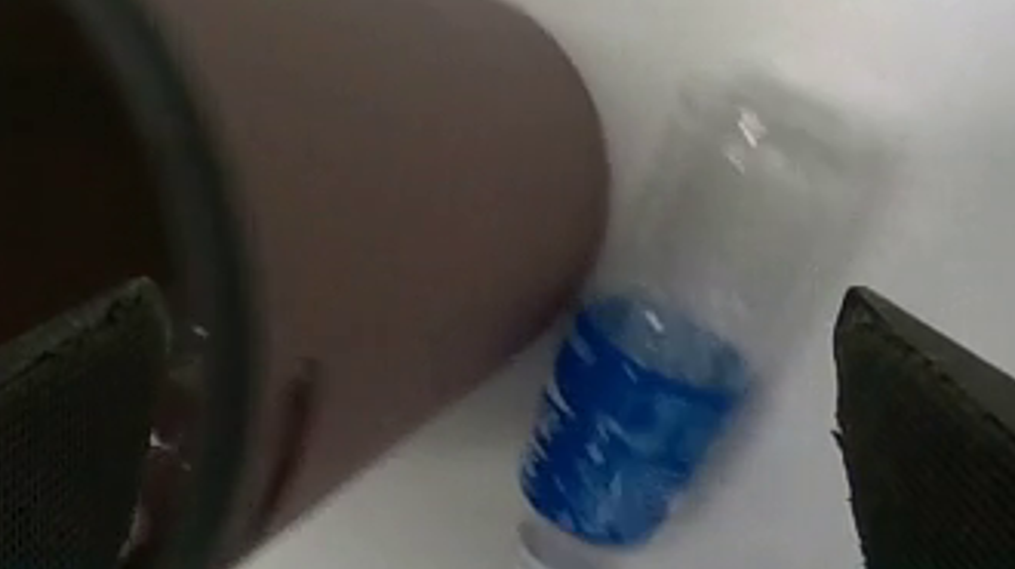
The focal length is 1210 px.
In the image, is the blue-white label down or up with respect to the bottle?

down

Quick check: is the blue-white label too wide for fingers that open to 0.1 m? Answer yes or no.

no

